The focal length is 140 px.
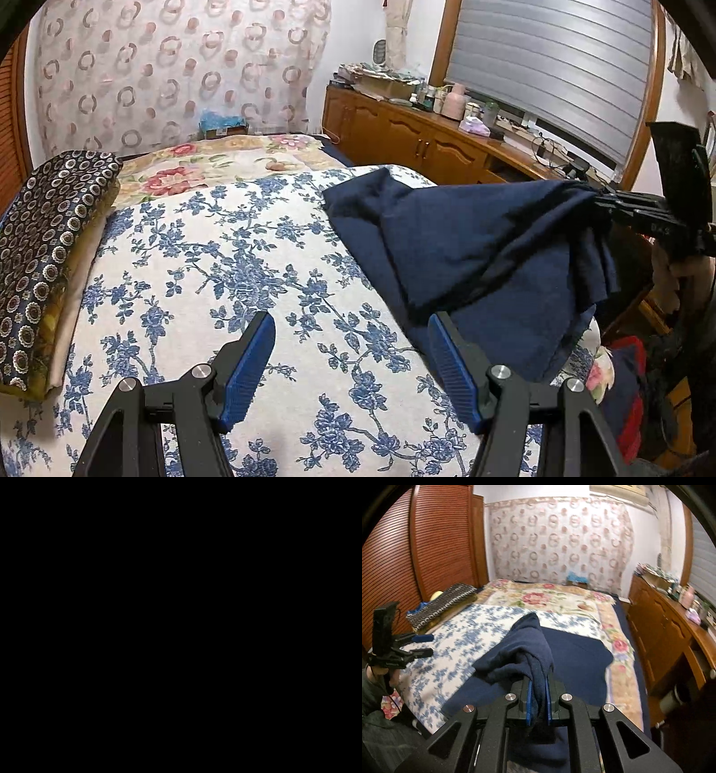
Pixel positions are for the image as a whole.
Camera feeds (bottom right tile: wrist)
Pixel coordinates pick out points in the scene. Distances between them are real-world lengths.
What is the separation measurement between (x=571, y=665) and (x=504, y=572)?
231.8 cm

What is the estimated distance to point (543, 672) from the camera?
0.106 metres

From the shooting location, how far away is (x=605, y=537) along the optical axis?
4.461ft

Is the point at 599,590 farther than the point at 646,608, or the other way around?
the point at 599,590

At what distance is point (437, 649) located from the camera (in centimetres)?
31.6

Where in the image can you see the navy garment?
(530, 645)

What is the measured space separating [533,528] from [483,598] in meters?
1.401

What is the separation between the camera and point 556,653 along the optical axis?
0.283 metres

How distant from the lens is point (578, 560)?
1719 mm

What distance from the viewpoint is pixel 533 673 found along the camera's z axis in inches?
4.10

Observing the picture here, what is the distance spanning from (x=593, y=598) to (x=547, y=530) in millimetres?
1298

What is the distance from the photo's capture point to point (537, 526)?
5.060ft

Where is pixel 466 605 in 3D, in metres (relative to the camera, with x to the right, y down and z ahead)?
(-0.303, -0.131, 0.512)

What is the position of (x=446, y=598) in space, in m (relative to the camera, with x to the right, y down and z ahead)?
(-0.373, -0.152, 0.454)

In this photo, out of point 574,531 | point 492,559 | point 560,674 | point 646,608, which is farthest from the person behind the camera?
point 492,559

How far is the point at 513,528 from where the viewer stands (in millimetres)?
1631

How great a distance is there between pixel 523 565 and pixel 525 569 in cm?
7.3

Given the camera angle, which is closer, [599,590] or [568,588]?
[568,588]
